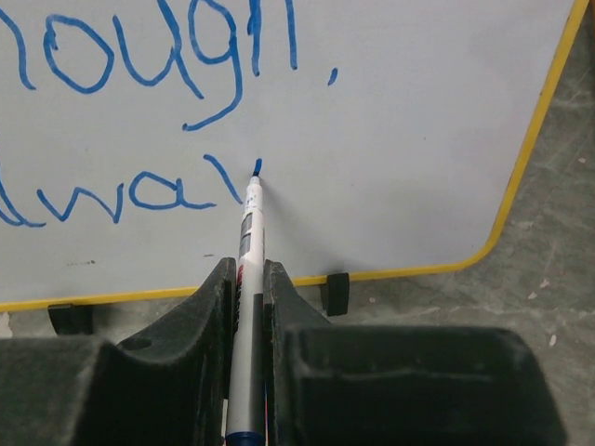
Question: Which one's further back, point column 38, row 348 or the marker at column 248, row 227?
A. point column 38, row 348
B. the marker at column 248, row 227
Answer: B

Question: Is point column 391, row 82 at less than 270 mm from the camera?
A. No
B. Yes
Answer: B

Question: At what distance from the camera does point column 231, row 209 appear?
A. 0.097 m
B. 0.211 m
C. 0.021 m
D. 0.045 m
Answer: B

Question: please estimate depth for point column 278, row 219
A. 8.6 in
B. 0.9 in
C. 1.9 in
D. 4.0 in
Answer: A

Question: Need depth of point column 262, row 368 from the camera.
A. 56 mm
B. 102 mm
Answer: B

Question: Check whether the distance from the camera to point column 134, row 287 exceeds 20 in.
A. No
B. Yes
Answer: A

